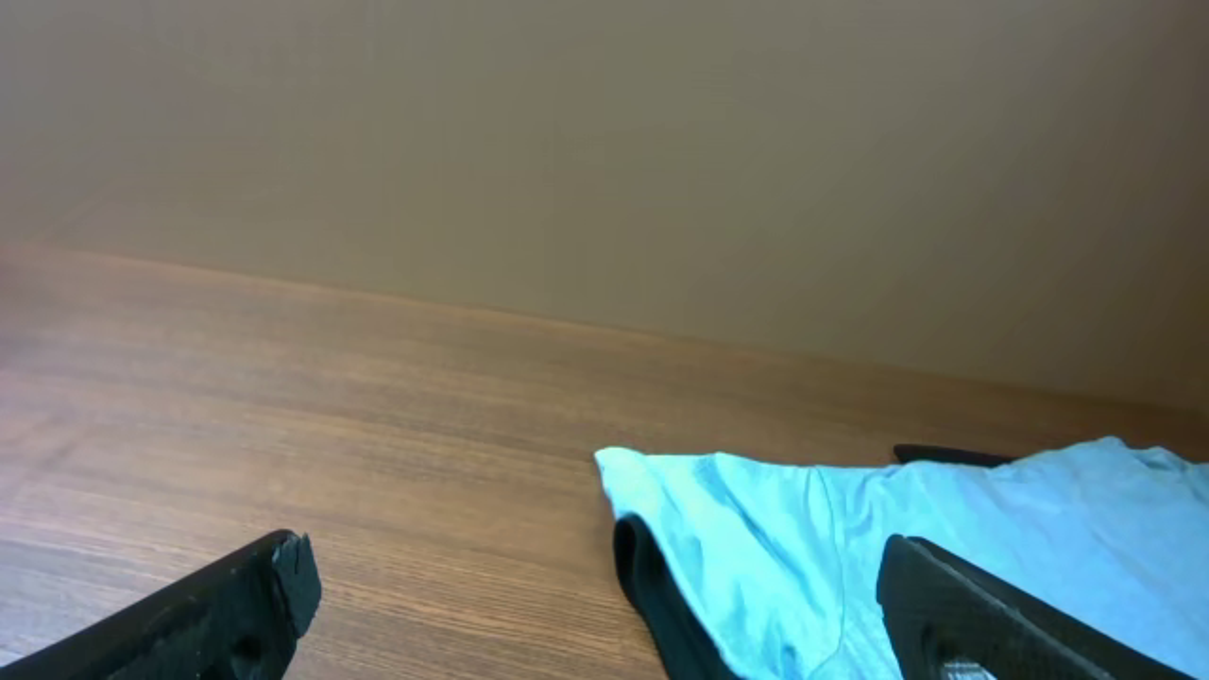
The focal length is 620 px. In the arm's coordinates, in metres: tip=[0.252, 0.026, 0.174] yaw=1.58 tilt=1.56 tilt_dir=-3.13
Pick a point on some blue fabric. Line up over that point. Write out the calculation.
Blue fabric: pixel (1081, 520)
Going straight down, the gripper lands: below the picture
Offset right in the picture ≈ 0.324 m
Offset up in the picture ≈ 0.233 m
Picture right, in the arm's axes = (cos(yaw), sin(yaw)) = (cos(1.58), sin(1.58)) = (-0.009, 1.000)
Picture up, in the arm's axes = (-sin(yaw), cos(yaw)) = (-1.000, -0.009)
Move = offset right * picture right + offset up * picture up = 0.324 * (-0.009, 1.000) + 0.233 * (-1.000, -0.009) = (-0.236, 0.322) m
Target = tip + move = (0.252, 0.026) + (-0.236, 0.322) = (0.016, 0.348) m
Length of the move = sqrt((-0.236)^2 + 0.322^2) = 0.399 m
Lined up to begin with (within 0.02 m)? 0.399 >= 0.02, so no
